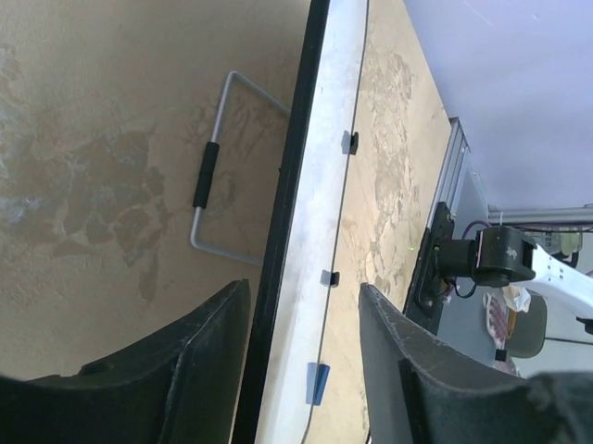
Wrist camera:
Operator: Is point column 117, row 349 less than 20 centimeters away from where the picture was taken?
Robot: No.
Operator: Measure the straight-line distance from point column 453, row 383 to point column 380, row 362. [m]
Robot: The distance is about 0.033 meters.
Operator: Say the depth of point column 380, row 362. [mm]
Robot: About 93 millimeters.
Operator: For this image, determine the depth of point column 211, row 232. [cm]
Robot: Around 32.2 centimeters.
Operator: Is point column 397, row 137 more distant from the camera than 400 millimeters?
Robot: Yes.
